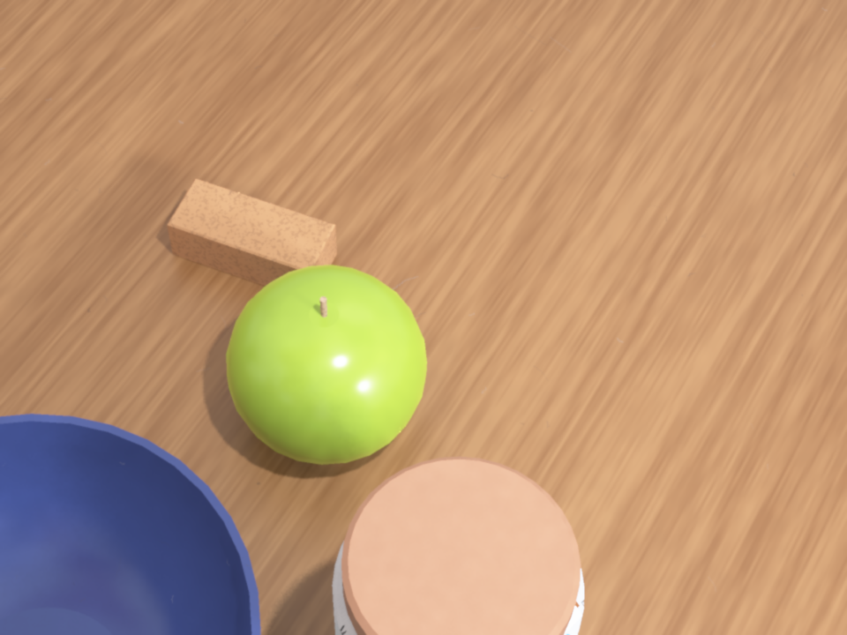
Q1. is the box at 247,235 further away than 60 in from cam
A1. no

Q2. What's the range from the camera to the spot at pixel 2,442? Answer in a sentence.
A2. I'd say 21.0 in.

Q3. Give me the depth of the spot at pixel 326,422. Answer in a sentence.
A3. It's 21.3 in away.

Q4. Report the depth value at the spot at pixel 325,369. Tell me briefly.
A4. 21.1 in or so.

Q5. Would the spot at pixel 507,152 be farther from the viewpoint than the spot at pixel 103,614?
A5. yes

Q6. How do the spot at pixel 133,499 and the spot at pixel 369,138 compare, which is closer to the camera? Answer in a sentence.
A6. The closer one is the spot at pixel 133,499.

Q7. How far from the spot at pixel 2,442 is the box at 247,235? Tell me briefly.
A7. About 5.6 in apart.

